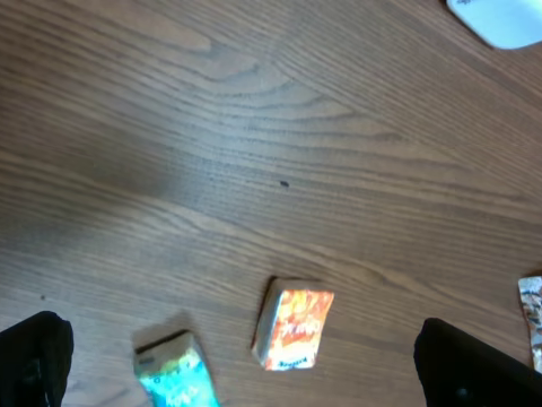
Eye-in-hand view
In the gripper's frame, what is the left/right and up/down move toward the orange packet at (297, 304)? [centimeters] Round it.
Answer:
Move the gripper 5 cm right and 14 cm down.
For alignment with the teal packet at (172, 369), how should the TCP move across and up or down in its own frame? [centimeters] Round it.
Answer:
To line the gripper up with the teal packet at (172, 369) in its own frame, it should move 5 cm left and 16 cm down.
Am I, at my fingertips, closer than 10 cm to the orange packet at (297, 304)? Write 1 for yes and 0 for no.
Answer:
0
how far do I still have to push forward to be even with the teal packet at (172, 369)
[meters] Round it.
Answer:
0.12 m.
